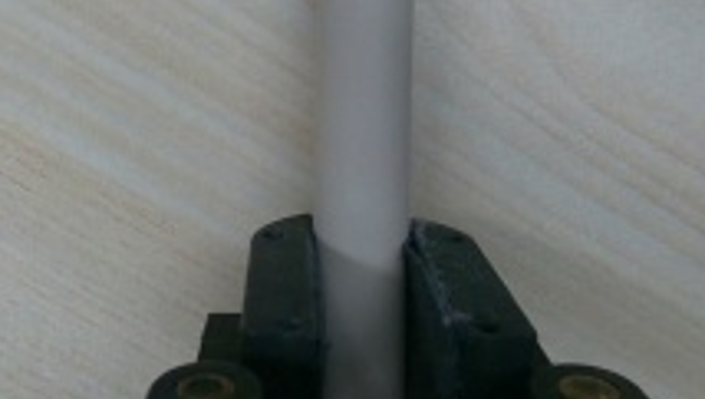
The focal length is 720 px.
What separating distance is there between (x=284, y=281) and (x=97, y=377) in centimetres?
5.0

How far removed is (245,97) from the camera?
115 millimetres

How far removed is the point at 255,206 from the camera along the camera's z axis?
0.115 metres

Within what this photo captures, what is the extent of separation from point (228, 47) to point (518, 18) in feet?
0.155

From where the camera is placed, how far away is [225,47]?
0.116 meters

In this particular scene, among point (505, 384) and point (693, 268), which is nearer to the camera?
point (505, 384)

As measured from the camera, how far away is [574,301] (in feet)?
0.390

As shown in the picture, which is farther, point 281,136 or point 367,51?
point 281,136

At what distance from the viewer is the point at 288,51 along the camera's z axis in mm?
116

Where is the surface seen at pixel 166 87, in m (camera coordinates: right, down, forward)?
(-0.030, -0.018, 0.114)

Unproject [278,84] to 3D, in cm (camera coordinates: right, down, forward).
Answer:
(-1.2, -1.8, 11.6)

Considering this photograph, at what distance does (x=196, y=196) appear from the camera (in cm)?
11.4

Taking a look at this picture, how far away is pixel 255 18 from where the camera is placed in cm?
11.6

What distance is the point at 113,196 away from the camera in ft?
0.370

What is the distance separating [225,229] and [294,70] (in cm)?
2.8

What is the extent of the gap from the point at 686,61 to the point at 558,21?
0.022 m

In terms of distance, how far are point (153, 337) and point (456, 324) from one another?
0.059m

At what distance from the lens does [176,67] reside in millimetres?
115

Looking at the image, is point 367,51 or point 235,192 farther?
point 235,192

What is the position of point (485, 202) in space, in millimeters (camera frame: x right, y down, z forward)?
(21, 1, 118)
